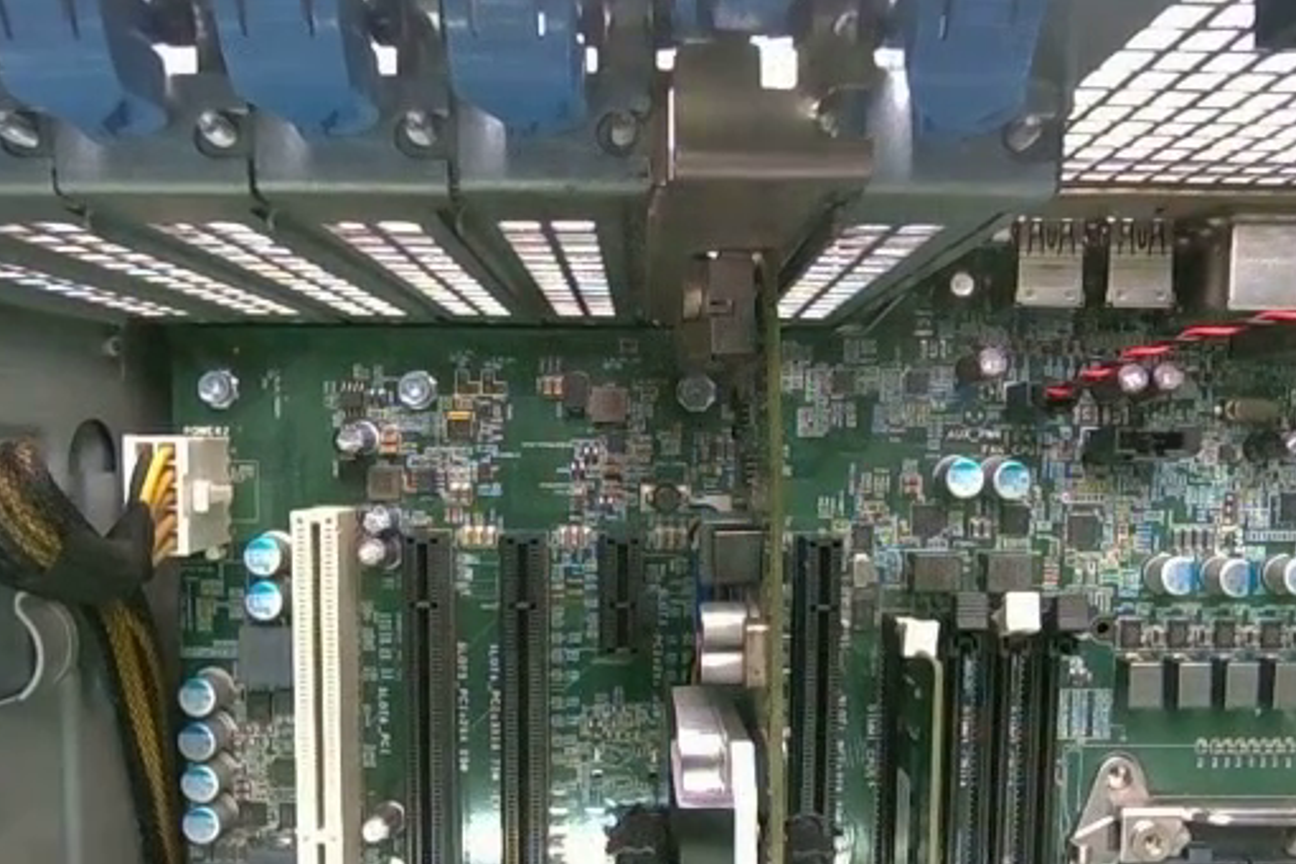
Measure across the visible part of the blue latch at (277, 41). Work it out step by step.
Actual size ≈ 1.2 cm
Opposite edges: (223, 52), (360, 26)
Size in the image = √((360 − 223)² + (52 − 26)²) = 139 px
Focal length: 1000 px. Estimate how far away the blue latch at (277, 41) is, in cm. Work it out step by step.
Depth = focal length × actual size / size in the image = 1000 × 1.2 / 139 = 8.6 cm
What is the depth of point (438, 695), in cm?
21.3
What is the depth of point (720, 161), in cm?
10.1
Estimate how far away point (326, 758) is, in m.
0.20
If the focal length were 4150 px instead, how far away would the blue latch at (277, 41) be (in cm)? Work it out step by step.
Depth = focal length × actual size / size in the image = 4150 × 1.2 / 139 = 35.8 cm
